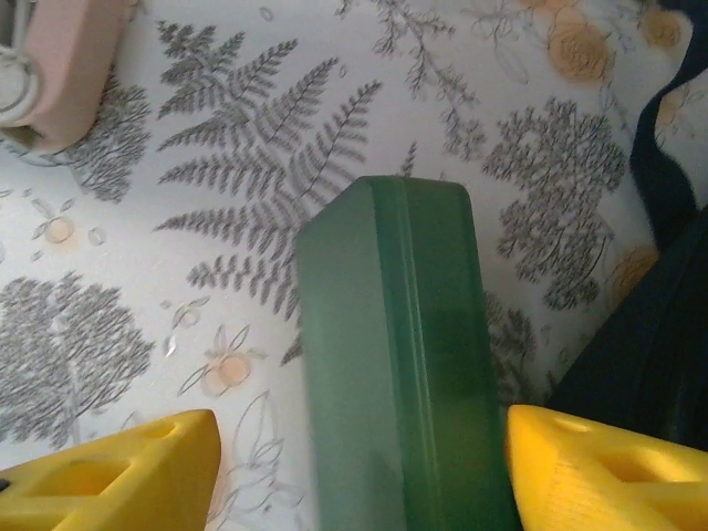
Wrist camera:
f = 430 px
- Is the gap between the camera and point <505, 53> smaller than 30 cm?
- Yes
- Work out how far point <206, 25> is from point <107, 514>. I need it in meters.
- 0.173 m
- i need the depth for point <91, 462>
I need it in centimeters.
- 7.0 cm
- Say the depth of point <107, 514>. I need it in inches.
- 2.2 in
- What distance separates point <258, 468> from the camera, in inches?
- 5.9 in
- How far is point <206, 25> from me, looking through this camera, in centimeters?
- 17.0 cm
